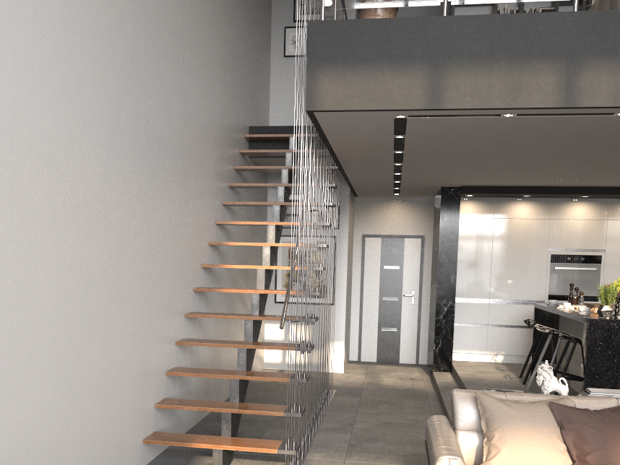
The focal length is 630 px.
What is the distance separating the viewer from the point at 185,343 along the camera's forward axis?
17.5 feet

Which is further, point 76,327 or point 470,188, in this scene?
point 470,188

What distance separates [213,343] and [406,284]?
537 cm

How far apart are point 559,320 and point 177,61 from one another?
5438 mm

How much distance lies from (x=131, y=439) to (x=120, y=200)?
5.60 ft

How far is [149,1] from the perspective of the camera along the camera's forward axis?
4853 mm

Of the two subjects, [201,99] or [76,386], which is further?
[201,99]

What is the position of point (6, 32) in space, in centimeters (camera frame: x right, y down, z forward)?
(-142, -93, 307)

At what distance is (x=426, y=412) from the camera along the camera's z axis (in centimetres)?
670

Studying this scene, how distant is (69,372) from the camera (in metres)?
3.54

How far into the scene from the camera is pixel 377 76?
177 inches

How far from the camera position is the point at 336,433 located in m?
5.74

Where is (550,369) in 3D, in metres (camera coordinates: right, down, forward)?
(1.60, 0.91, 4.17)

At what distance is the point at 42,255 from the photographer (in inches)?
130

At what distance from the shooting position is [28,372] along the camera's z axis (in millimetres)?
3131

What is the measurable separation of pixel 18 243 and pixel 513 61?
3267mm

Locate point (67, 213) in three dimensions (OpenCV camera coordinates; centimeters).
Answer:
(-137, -11, 358)

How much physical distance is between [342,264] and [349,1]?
4.90m

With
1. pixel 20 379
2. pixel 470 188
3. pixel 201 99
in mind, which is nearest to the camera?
pixel 20 379

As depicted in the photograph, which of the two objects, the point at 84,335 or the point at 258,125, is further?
the point at 258,125

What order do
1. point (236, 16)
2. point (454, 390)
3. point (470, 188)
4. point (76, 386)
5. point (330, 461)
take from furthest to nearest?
point (470, 188)
point (236, 16)
point (330, 461)
point (454, 390)
point (76, 386)

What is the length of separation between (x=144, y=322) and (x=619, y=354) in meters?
4.18

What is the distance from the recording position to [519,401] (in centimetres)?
378
